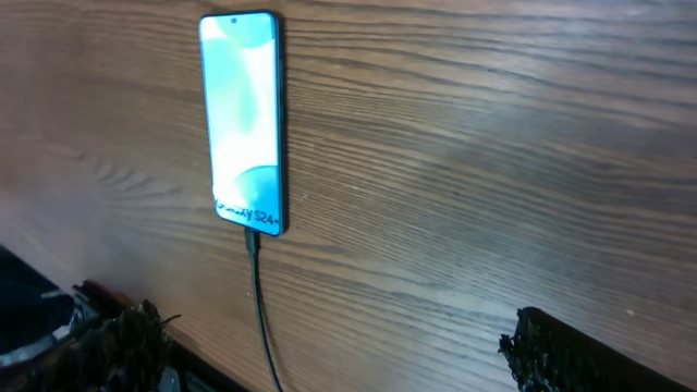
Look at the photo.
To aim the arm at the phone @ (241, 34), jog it 7.1 cm left and 7.1 cm up.
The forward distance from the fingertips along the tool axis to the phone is 18.6 cm.
